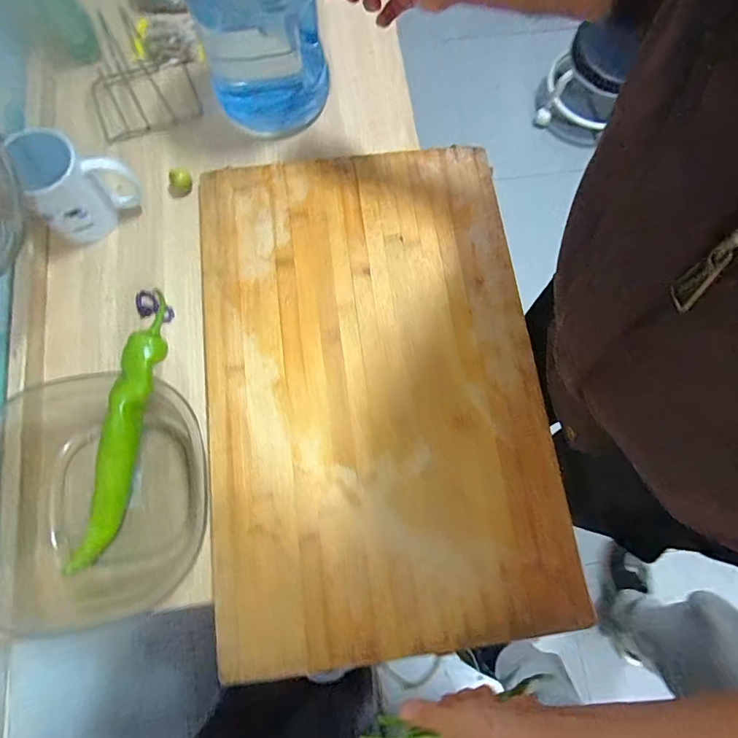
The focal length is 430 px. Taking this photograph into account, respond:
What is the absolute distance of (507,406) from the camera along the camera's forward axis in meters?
0.470

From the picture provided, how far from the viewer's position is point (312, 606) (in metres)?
0.415

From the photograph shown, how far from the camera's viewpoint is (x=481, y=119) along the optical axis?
1400mm

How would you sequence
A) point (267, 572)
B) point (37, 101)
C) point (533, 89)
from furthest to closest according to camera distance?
point (533, 89) > point (37, 101) > point (267, 572)

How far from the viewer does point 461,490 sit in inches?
17.79

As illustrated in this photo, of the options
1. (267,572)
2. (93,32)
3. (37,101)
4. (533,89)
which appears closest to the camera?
(267,572)

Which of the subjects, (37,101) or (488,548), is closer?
(488,548)

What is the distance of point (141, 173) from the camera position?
54.0 centimetres

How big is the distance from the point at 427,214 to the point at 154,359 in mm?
351

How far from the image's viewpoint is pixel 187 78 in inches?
22.90

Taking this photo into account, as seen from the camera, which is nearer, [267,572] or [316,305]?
[267,572]

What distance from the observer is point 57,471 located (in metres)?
0.454

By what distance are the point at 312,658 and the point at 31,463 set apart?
13.38 inches

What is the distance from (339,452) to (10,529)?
1.073ft

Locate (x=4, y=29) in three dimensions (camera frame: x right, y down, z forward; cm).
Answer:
(-44.1, -41.0, 51.9)

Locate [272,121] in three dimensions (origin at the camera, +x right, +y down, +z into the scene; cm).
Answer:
(-12.8, -32.7, 56.8)

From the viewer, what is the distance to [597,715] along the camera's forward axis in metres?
0.300

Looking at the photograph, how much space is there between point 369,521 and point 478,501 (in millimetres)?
115

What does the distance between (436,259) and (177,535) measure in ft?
1.371

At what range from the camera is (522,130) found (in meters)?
1.446

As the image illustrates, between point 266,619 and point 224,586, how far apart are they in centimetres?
5.2

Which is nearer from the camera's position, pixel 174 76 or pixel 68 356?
pixel 68 356

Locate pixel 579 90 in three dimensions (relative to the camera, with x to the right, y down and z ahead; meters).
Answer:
(0.659, -0.871, 1.344)
